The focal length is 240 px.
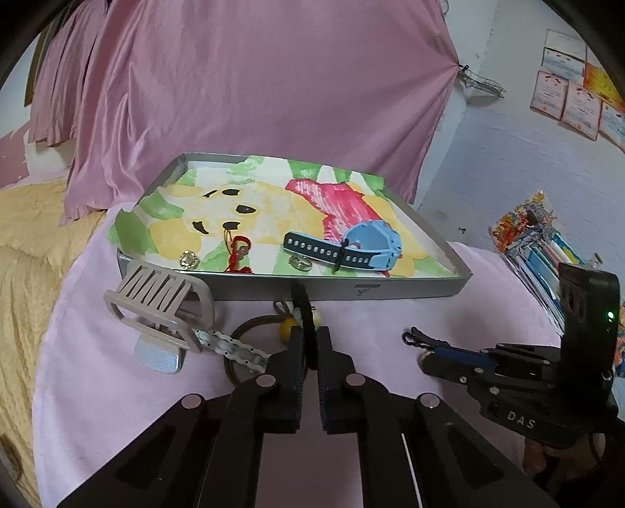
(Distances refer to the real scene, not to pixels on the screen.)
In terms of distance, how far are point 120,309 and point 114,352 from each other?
0.04 metres

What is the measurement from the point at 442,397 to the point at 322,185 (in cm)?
32.2

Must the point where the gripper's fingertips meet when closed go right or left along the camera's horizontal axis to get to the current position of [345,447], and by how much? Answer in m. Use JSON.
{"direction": "right", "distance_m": 0.021}

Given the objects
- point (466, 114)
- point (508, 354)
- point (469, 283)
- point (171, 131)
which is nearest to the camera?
point (508, 354)

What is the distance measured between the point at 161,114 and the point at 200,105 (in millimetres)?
142

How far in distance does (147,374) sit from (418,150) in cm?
130.0

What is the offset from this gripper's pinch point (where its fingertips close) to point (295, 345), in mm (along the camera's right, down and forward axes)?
(-6, -3, -28)

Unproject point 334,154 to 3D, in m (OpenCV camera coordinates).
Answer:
(0.106, -0.497, 0.928)

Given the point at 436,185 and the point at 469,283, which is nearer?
the point at 469,283

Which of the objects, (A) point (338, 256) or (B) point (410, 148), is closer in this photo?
(A) point (338, 256)

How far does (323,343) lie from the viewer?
104 millimetres

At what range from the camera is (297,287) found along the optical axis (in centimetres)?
15.8

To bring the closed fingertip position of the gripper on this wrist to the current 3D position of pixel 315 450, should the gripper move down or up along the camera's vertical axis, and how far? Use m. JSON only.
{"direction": "down", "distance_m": 0.064}

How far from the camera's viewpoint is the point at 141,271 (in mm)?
106

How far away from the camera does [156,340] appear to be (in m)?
0.12

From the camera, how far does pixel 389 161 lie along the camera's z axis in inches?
39.54

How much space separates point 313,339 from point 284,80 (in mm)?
930

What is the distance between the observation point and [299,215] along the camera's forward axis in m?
0.28

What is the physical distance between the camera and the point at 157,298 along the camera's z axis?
98 millimetres

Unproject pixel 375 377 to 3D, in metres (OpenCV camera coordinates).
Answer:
(0.047, 0.074, 0.154)

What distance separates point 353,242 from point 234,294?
12.6cm

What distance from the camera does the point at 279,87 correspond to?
68.9cm

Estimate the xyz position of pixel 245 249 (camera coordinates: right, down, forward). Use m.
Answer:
(-0.055, -0.020, 0.203)

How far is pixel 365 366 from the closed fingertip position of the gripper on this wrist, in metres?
0.06

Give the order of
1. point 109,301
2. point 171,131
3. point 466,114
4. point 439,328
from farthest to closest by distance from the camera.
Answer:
point 466,114
point 171,131
point 439,328
point 109,301

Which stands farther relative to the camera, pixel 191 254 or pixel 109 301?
pixel 191 254

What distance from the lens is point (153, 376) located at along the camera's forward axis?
4.28 inches
